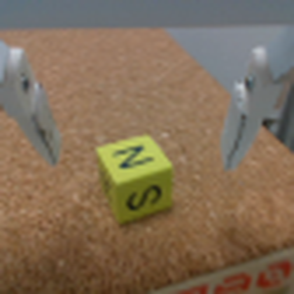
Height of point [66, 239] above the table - 0.0 centimetres
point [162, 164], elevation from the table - 3.4 centimetres
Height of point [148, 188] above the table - 2.2 centimetres
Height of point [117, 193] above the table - 2.6 centimetres
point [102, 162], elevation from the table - 3.3 centimetres
